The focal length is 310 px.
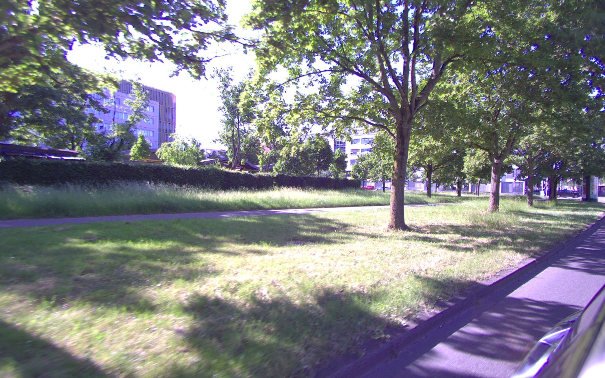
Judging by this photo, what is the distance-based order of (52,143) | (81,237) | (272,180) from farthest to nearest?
(272,180), (52,143), (81,237)

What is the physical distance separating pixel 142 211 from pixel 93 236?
17.8 feet

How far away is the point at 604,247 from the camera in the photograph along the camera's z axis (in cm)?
800

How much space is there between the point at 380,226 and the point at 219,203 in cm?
790

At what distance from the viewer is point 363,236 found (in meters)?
8.52

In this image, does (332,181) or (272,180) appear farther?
(332,181)

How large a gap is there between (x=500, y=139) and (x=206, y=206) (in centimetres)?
1577

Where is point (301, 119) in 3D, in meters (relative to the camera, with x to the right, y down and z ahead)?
(0.15, -2.77, 13.73)

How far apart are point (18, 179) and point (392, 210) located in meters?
20.6

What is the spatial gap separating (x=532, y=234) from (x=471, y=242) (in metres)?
2.69

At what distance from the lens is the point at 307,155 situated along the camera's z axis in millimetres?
46593

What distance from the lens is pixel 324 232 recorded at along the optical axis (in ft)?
29.4

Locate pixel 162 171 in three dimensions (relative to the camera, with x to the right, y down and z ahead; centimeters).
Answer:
(-1096, -111, 2512)

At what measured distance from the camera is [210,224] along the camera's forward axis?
31.1 feet

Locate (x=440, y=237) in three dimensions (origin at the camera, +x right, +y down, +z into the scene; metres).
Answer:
(3.71, 1.32, 8.19)

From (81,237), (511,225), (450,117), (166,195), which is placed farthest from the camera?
(166,195)

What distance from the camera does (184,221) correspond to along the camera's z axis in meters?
9.64

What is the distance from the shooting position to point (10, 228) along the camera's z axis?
7.50m

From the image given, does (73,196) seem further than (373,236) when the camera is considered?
Yes

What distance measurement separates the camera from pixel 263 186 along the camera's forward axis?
1412 inches

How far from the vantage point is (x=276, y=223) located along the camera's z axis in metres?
10.4

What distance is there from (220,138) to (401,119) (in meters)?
40.1
